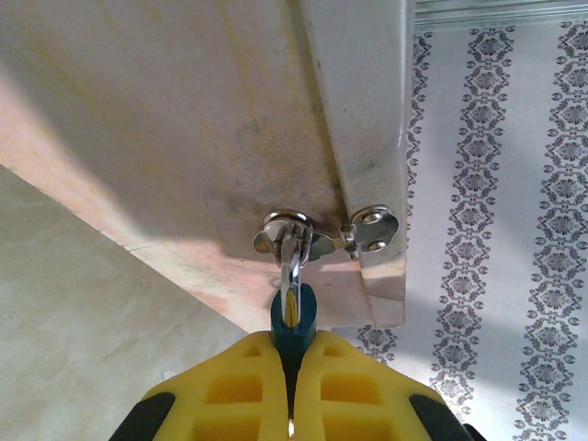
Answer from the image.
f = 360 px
Pixel (472, 359): how much farther than pixel (28, 294)?
46.9 cm
How far does the padlock at (304, 318) lie from the point of view of this shot?
8.3 cm
What is the distance between pixel (321, 119) and the padlock at (304, 318), measured point to point?
4.5 cm
Ranking pixel (193, 359) and pixel (503, 351) by distance from the camera, which comes out farther?
Pixel (503, 351)
How far does the camera sit from pixel (485, 264)?
60.8 cm
